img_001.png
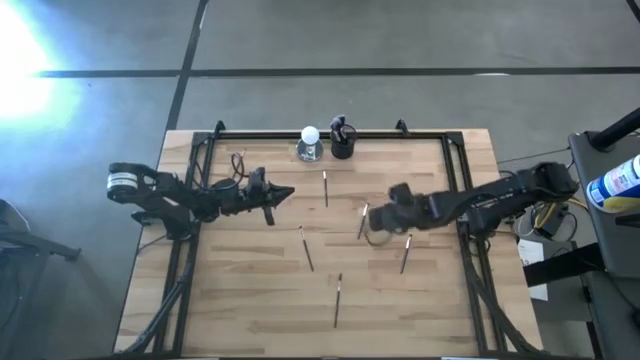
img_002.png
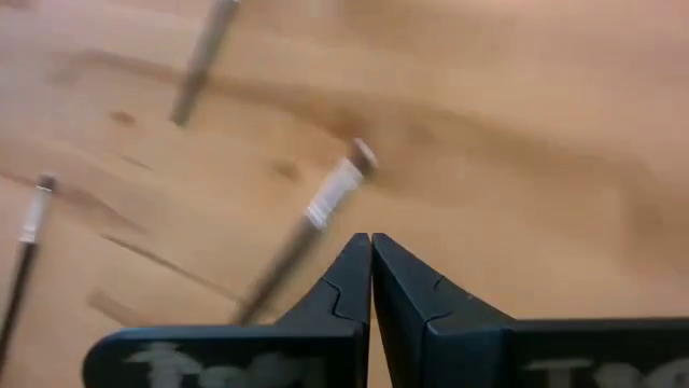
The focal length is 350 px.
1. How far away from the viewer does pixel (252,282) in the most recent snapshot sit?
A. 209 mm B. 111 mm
A
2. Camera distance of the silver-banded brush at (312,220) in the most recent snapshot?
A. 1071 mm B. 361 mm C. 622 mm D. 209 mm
D
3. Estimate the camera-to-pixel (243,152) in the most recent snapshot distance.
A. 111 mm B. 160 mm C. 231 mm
C
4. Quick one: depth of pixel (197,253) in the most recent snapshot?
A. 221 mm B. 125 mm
A
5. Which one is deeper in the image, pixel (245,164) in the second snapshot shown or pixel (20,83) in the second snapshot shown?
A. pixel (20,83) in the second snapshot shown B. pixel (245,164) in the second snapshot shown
A
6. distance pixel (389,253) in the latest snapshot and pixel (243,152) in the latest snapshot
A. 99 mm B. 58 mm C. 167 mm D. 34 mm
C
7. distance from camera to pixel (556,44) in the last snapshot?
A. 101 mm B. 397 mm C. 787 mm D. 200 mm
D
